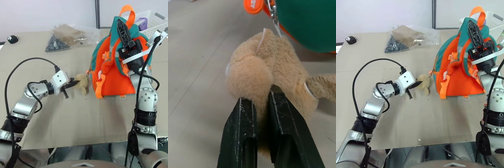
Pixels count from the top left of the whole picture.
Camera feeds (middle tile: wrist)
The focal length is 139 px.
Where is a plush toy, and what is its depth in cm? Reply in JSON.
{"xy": [274, 70], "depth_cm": 10.2}
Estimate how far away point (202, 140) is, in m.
0.14
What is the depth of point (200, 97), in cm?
17.6
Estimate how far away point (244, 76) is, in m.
0.08
